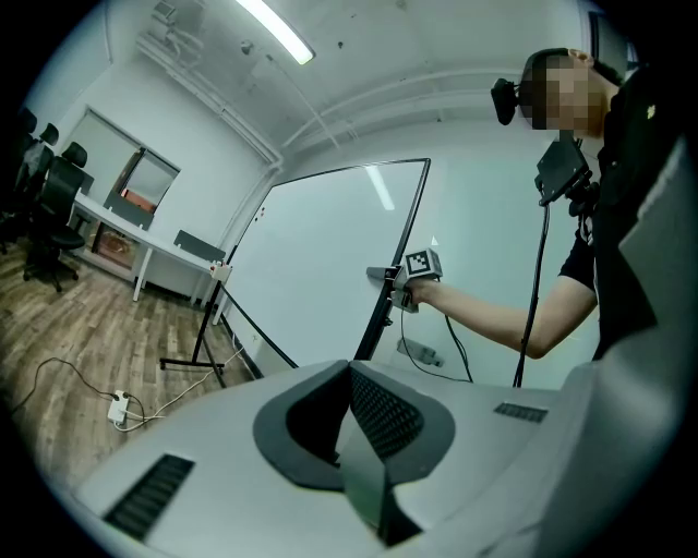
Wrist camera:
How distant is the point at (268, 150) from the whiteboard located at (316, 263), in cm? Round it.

About 292 centimeters apart.

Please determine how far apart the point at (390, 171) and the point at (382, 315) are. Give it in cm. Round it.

Somewhere around 60 centimeters.

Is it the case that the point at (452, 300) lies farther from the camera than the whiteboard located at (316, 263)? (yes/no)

No.

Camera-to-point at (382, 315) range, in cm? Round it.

About 45 centimeters.

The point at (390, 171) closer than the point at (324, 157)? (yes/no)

Yes.

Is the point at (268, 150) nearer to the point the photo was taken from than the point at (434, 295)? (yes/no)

No.

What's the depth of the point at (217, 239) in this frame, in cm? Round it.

It's 221 centimeters away.

